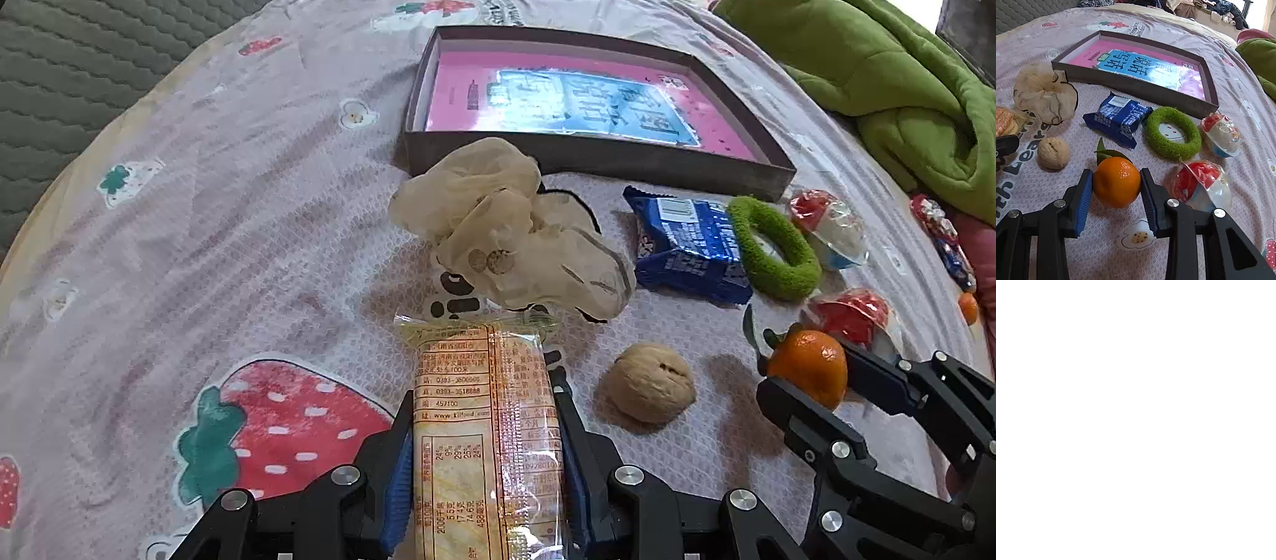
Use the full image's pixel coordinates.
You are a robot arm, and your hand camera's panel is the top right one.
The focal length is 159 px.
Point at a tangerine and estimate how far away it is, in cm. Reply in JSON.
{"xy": [1117, 185], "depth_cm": 9.9}
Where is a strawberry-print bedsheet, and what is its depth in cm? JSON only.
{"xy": [1092, 248], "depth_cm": 10.4}
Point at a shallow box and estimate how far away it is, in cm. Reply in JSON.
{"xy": [1136, 88], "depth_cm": 24.0}
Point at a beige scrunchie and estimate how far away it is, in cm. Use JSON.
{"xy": [1045, 96], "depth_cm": 16.6}
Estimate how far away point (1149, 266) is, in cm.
9.8
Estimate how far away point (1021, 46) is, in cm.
35.2
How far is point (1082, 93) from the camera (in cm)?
23.7
